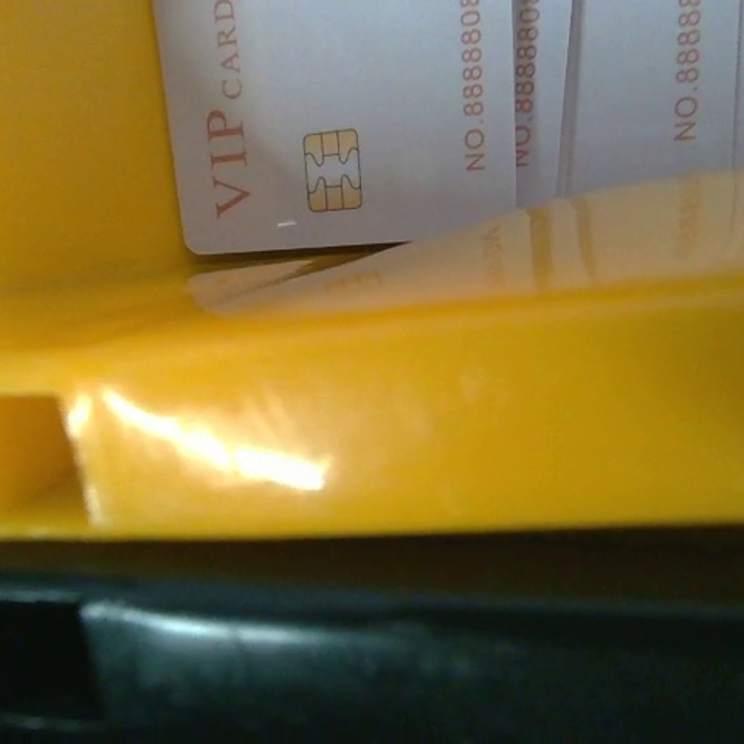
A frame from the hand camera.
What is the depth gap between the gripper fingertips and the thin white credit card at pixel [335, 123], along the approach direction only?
2.3 centimeters.

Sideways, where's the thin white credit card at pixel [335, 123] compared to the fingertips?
0.8 centimeters to the left.

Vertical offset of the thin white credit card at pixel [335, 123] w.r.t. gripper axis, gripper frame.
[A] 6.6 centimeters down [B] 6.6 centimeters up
B

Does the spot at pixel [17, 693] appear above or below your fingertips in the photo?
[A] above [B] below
B

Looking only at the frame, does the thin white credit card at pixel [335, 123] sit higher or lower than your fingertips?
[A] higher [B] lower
A

